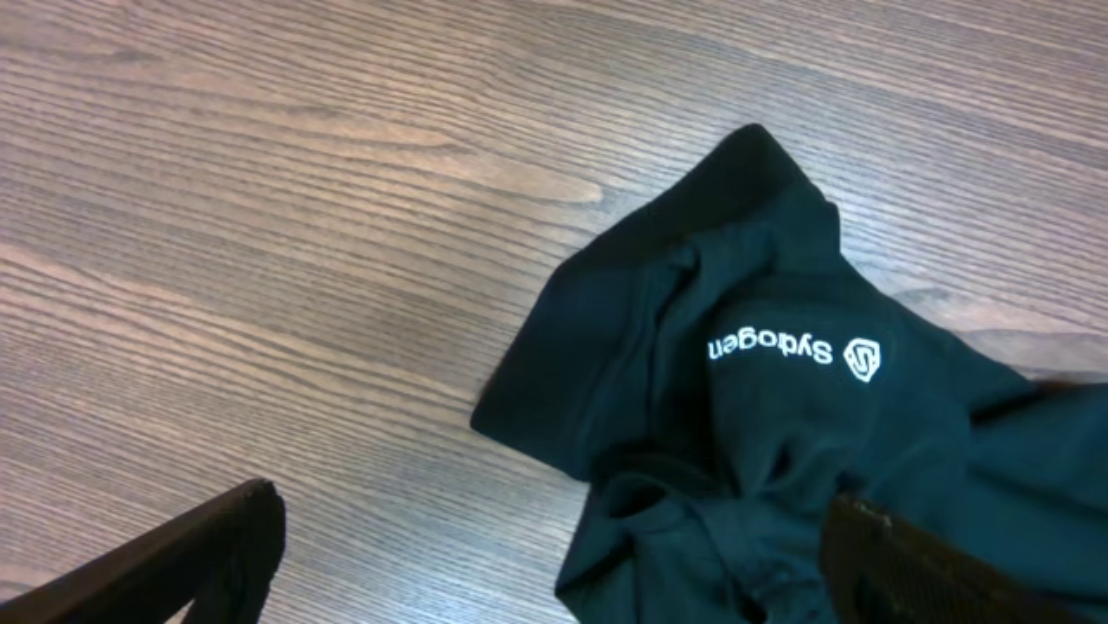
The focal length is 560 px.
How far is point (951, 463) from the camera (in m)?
0.28
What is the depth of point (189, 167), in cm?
30.1
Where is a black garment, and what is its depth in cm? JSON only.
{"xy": [717, 380], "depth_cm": 24.3}
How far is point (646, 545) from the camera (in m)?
0.27
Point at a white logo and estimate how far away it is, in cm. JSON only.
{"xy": [863, 349], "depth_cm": 24.7}
